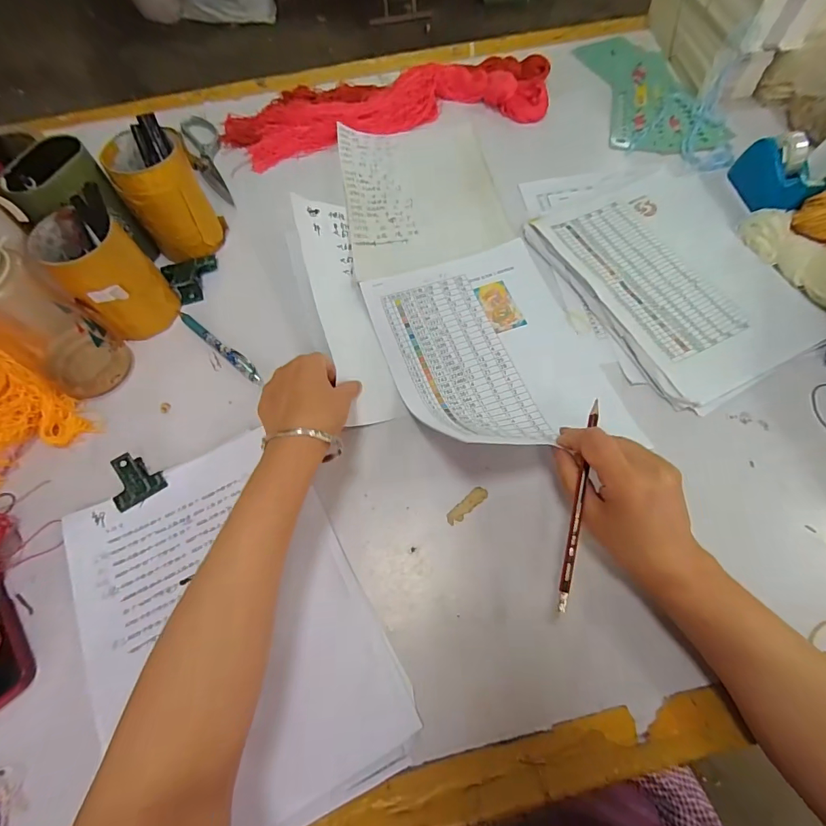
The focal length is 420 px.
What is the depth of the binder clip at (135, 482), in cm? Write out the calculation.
Edge pixels: (112, 500), (163, 473)
True size across the view ≈ 5.6 cm
Size in pixels = √((163 − 112)² + (500 − 473)²) = 58 px
Distance from the camera = focal length × true size / size in pixels = 420 × 5.6 / 58 = 40.6 cm
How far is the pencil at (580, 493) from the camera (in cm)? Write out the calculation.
Edge pixels: (595, 400), (561, 613)
True size across the view ≈ 17.7 cm
Size in pixels = √((595 − 561)² + (613 − 400)²) = 216 px
Distance from the camera = focal length × true size / size in pixels = 420 × 17.7 / 216 = 34.4 cm
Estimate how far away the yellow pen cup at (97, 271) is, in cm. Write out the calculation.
Edge pixels: (52, 213), (158, 335)
True size across the view ≈ 17.8 cm
Size in pixels = √((158 − 52)² + (335 − 213)²) = 162 px
Distance from the camera = focal length × true size / size in pixels = 420 × 17.8 / 162 = 46.1 cm
